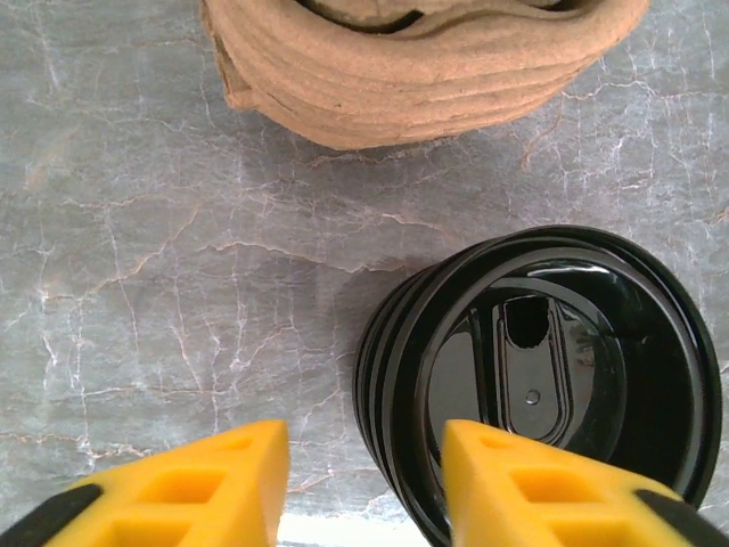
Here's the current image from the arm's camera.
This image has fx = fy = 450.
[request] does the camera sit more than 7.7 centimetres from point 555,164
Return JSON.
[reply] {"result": true}
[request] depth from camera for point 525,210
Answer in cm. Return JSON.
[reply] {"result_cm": 18.6}
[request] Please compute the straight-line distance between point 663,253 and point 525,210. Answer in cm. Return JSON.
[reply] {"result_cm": 6.9}
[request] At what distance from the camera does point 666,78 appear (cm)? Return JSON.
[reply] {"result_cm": 19.9}
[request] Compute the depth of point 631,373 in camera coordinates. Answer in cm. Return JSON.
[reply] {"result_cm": 12.9}
